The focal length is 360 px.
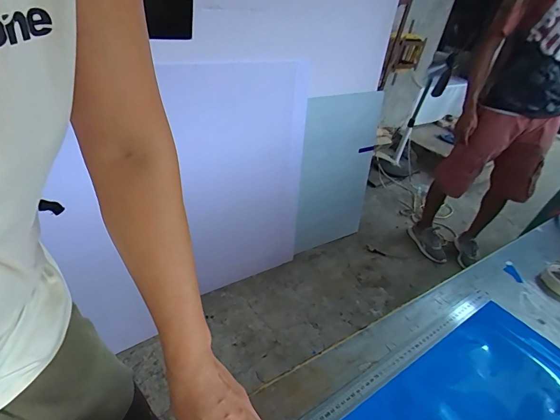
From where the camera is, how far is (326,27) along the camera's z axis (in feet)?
4.518

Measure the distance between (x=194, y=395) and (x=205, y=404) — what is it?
14 millimetres

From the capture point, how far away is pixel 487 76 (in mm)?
1521

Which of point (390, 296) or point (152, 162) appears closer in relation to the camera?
point (152, 162)

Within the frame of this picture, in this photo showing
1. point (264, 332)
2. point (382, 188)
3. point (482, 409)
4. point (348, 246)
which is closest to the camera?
point (482, 409)

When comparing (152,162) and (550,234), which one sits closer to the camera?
(152,162)

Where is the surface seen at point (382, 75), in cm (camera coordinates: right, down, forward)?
(43.8, -58.0, 161.5)

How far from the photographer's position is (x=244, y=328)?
1.403 meters

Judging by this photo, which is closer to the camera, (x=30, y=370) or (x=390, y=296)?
(x=30, y=370)

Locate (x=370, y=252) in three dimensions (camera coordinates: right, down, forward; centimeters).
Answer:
(45.1, 21.4, 188.6)

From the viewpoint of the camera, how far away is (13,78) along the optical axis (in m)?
0.194

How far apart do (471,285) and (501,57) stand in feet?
3.561

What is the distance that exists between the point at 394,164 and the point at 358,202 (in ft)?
2.287

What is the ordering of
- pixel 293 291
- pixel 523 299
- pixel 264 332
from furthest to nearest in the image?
1. pixel 293 291
2. pixel 264 332
3. pixel 523 299

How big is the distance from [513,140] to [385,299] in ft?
2.798

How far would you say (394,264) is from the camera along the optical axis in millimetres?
1858

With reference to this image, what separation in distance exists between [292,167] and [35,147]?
1.269m

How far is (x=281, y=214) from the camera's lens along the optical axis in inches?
59.37

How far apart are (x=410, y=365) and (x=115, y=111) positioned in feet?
1.790

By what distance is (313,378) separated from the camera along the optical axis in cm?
51.8

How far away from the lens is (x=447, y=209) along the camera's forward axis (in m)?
2.344

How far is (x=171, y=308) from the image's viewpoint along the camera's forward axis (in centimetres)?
38.2

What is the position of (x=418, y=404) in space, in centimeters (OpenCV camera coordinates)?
(19.0, 27.0, 52.3)
